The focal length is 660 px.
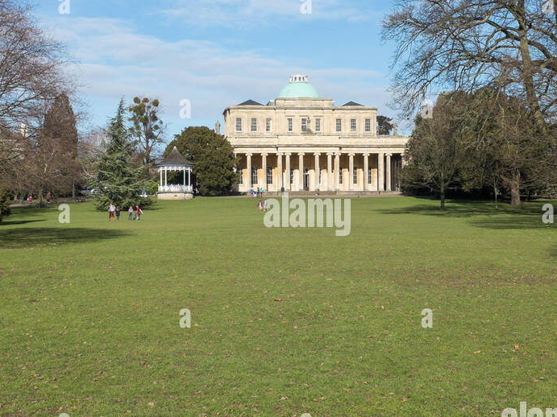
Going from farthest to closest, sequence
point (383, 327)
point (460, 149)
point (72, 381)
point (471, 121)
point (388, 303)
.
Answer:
point (460, 149), point (471, 121), point (388, 303), point (383, 327), point (72, 381)

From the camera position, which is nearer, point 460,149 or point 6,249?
point 6,249

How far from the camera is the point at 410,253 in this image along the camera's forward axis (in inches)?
882

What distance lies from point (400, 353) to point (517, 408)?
8.39 ft

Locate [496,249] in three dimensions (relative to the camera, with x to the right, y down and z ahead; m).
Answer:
(7.95, 1.49, 23.58)

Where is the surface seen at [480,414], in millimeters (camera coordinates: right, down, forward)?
(2204, 2241, 6923)

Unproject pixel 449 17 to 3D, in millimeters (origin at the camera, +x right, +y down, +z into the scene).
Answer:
(9538, -10611, 36908)

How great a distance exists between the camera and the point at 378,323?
11493 mm

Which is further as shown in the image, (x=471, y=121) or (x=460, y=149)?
(x=460, y=149)

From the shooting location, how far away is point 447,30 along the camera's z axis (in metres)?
37.0

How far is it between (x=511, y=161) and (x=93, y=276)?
3403cm

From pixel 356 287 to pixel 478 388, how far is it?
759 cm

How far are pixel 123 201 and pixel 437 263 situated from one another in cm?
4424

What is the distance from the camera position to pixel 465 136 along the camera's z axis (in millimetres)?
37734

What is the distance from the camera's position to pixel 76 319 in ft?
40.4

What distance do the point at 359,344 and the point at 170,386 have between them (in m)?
3.19

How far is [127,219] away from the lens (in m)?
49.8

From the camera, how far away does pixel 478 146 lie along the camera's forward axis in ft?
118

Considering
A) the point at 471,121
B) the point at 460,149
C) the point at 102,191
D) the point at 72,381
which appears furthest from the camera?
the point at 102,191

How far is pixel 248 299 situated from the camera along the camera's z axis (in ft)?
46.5

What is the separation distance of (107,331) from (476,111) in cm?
2895

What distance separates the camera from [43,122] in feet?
86.6

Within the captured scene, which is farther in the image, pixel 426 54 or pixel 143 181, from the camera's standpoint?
pixel 143 181
